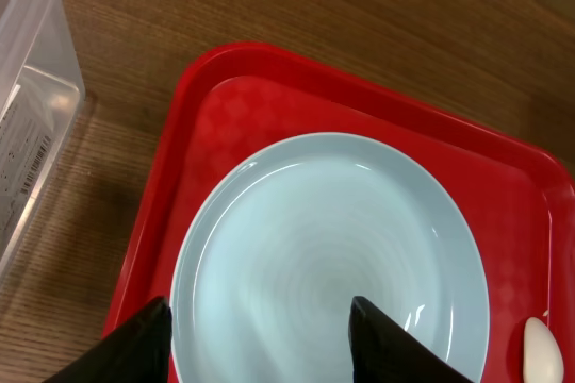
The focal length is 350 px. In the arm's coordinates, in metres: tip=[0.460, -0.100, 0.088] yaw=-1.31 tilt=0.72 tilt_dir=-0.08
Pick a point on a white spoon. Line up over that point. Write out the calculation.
White spoon: pixel (543, 362)
Where the gripper would land: (213, 291)
Offset right in the picture ≈ 0.220 m
Offset up in the picture ≈ -0.049 m
Picture right, in the arm's axes = (cos(yaw), sin(yaw)) = (cos(-1.31), sin(-1.31)) = (0.258, -0.966)
Picture up, in the arm's axes = (-sin(yaw), cos(yaw)) = (0.966, 0.258)
Move = offset right × picture right + offset up × picture up = 0.220 × (0.258, -0.966) + (-0.049) × (0.966, 0.258) = (0.009, -0.225) m
New position = tip + move = (0.460, -0.100) + (0.009, -0.225) = (0.469, -0.325) m
Length of the move = √(0.009² + (-0.225)²) = 0.225 m
Lined up before the move (within 0.02 m)? 0.225 ≥ 0.02, so no
